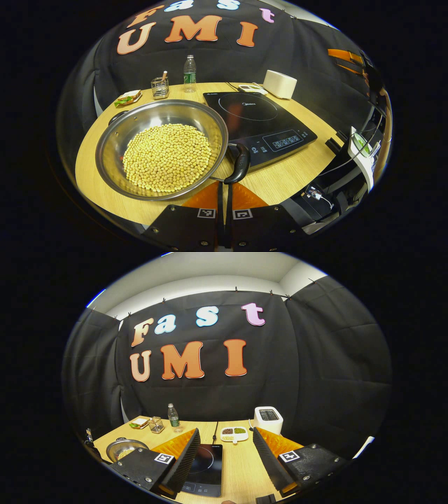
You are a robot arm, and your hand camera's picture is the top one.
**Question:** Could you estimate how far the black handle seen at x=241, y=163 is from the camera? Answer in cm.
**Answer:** That's 14 centimeters.

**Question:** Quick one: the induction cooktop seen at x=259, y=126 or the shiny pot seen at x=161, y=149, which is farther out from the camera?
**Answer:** The induction cooktop is further.

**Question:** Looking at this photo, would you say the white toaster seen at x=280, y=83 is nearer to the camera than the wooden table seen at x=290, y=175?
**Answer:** no

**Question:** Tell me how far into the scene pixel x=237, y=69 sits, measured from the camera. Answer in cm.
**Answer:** I'd estimate 72 centimeters.

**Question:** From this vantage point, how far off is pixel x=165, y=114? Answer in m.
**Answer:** Pixel x=165, y=114 sits about 0.28 meters away.

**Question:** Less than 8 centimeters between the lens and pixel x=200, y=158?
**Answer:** no

